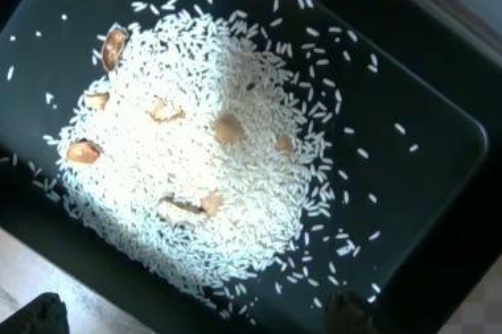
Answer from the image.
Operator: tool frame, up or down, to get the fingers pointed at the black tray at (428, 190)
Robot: down
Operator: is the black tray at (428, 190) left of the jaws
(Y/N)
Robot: N
